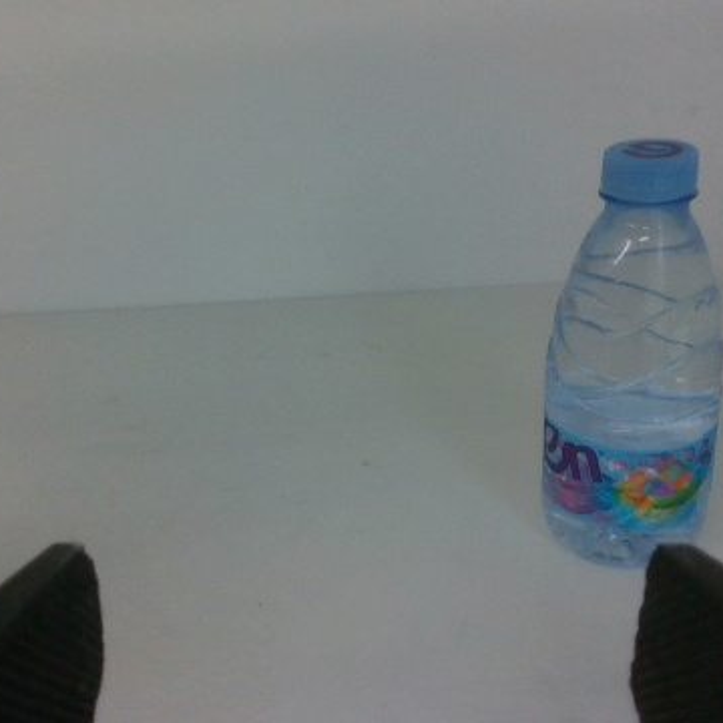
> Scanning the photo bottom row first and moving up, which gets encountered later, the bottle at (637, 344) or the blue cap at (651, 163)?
The blue cap
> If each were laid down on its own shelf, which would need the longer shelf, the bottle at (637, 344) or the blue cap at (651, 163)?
The bottle
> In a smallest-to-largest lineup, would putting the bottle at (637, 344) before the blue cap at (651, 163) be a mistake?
Yes
